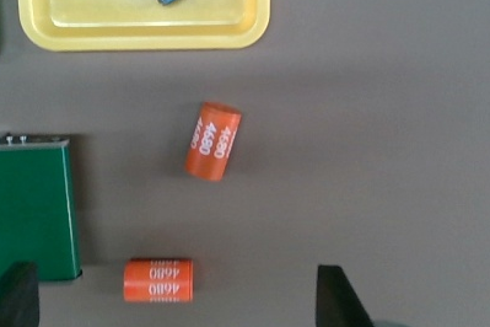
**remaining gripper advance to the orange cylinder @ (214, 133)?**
Ignoring sideways offset, the orange cylinder @ (214, 133) is ahead of the fingertips along the gripper's axis by 0.360 m.

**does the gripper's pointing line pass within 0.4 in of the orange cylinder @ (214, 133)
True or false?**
false

